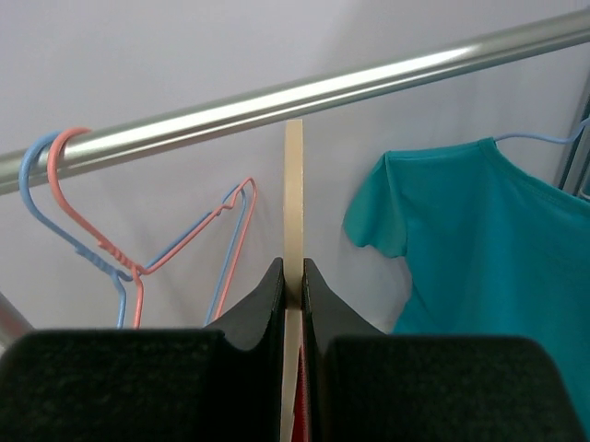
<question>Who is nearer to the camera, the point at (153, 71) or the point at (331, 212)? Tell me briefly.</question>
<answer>The point at (153, 71), by the look of it.</answer>
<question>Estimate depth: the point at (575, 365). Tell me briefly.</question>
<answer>Looks like 40.8 centimeters.</answer>
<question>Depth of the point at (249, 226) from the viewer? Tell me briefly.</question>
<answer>Estimated at 50.8 centimeters.</answer>
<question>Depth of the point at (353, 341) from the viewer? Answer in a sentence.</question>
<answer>I'd estimate 3.5 centimeters.</answer>
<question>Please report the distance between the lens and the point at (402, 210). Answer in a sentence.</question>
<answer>It's roughly 46.2 centimeters from the lens.</answer>
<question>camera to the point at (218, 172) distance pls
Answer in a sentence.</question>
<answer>It's 44.9 centimeters away.</answer>
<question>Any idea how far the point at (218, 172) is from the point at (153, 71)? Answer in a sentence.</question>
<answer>I get 13.4 centimeters.</answer>
